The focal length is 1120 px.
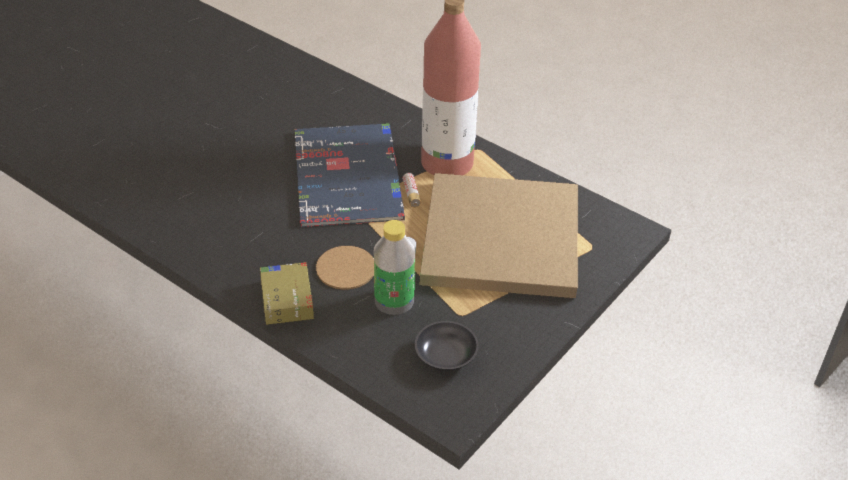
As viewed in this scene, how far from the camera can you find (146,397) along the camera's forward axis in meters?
2.27

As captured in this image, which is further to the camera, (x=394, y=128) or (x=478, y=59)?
(x=394, y=128)

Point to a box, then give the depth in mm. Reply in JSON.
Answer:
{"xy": [286, 293], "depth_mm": 1623}

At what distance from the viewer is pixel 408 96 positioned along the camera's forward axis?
3.04 m

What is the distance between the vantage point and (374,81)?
3.08m

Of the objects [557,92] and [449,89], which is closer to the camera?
[449,89]

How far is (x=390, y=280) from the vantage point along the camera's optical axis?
1589 mm

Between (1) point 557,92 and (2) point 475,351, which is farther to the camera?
(1) point 557,92

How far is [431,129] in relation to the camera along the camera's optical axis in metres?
1.81

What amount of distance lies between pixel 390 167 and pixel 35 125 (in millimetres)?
627

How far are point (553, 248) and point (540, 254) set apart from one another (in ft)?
0.08

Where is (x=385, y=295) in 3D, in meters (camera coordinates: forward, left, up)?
(1.614, 0.055, -0.080)

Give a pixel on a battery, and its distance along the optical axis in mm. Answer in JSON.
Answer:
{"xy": [411, 190], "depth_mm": 1810}

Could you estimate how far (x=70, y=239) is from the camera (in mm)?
2605

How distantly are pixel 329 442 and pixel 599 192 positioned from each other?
97.8 centimetres

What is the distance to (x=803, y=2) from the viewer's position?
342.3 cm

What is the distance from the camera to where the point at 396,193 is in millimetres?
1817

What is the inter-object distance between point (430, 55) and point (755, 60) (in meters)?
1.76

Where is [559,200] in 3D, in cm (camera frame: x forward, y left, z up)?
(179.1, -21.6, 6.3)
